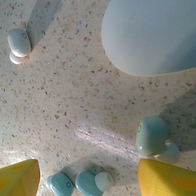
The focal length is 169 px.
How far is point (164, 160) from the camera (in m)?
0.095
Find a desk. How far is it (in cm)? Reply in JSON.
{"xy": [77, 99], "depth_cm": 12.1}
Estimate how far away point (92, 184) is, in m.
0.114
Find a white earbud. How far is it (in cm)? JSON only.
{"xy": [19, 41], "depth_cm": 12.7}
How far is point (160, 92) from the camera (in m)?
0.090
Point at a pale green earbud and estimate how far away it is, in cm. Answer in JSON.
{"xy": [151, 135], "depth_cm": 8.6}
